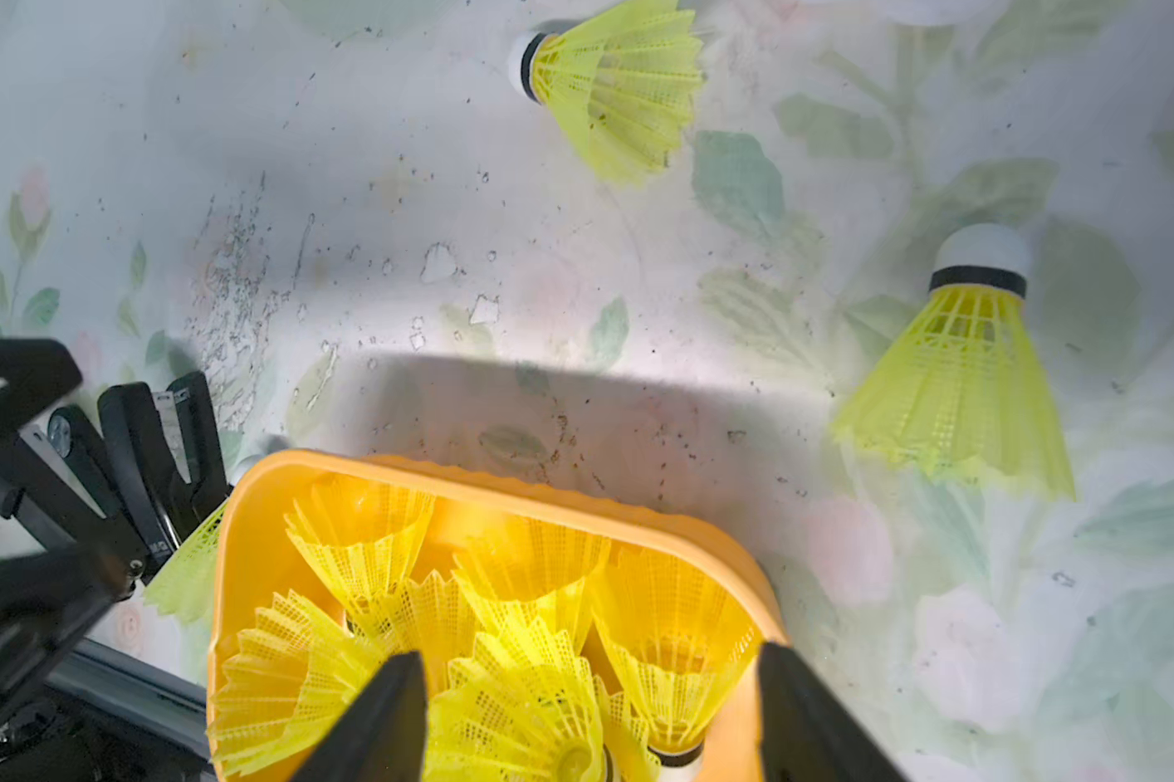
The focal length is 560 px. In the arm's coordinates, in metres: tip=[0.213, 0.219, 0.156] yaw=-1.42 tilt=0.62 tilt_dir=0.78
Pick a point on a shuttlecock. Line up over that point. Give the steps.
Shuttlecock: at (530, 719)
Going straight down, the gripper lands at: (682, 538)
Gap right in the image: about -0.061 m
Gap up in the image: about -0.074 m
Image right, in the arm's axes = (cos(yaw), sin(yaw)) = (cos(-1.42), sin(-1.42)) = (0.150, -0.989)
Image up, in the arm's axes = (-sin(yaw), cos(yaw)) = (0.989, 0.150)
Move = gap right * image right + gap up * image up = -0.061 * (0.150, -0.989) + (-0.074) * (0.989, 0.150) = (-0.082, 0.049) m
Target = tip + move = (0.213, 0.219) + (-0.082, 0.049) = (0.131, 0.268) m
Distance to move = sqrt((-0.082)^2 + 0.049^2) = 0.096 m
Lined up before the move (within 0.02 m)? 0.096 >= 0.02, so no
